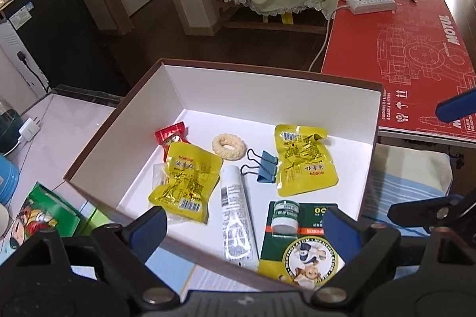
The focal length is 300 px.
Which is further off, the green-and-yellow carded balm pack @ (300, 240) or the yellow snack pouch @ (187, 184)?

the yellow snack pouch

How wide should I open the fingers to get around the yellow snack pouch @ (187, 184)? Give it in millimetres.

about 72 mm

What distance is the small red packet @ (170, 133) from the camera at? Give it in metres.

about 0.48 m

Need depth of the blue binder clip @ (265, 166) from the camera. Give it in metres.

about 0.41 m

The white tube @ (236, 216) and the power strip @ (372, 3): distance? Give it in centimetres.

about 78 cm

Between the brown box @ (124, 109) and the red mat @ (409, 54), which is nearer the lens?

the brown box

